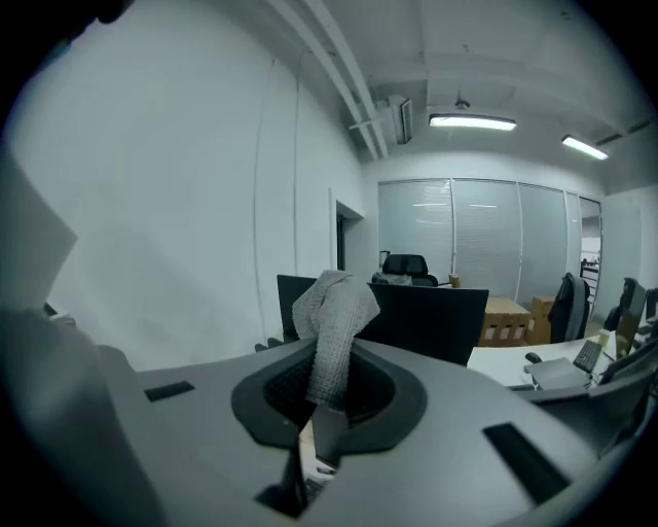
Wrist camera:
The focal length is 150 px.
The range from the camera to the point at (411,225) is 88.7 in.
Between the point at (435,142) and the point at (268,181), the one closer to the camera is the point at (268,181).
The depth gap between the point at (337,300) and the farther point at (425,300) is 9.2 in.
